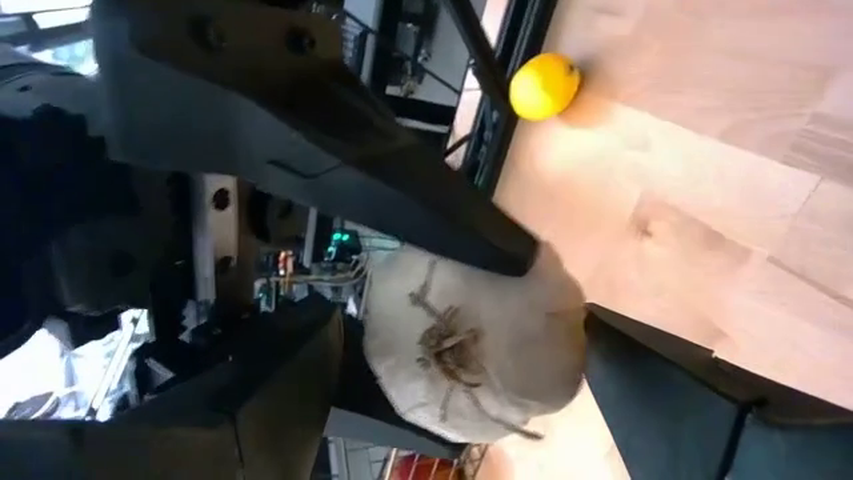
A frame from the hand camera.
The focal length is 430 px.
> To get my fingers lined up with the white garlic bulb near (469, 350), which way and how far do I move sideways?
0.1 in left
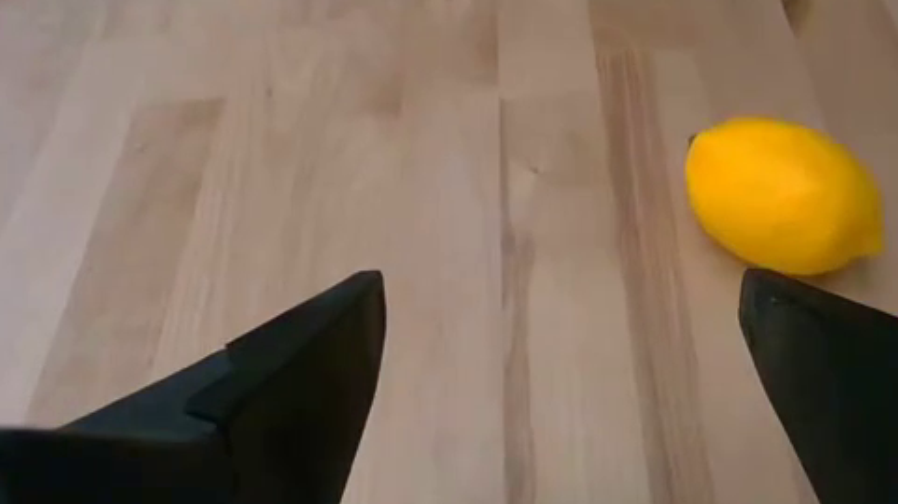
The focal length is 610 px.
> To get my fingers lined up with the lemon, which way and how far do I move sideways?
3.1 in right
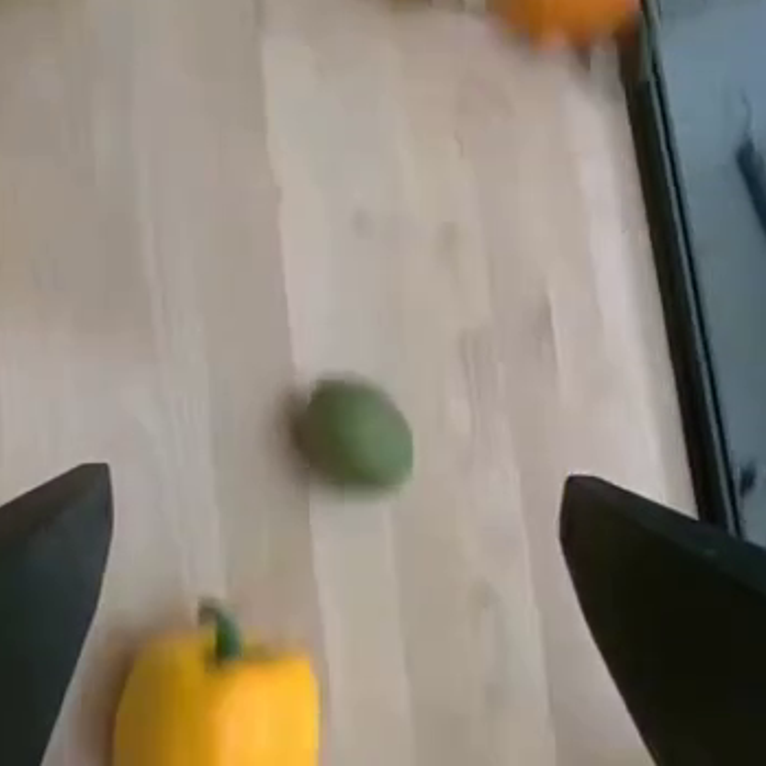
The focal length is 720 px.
> To get my fingers lined up with the yellow pepper, which way and how far do I move sideways?
1.3 in left
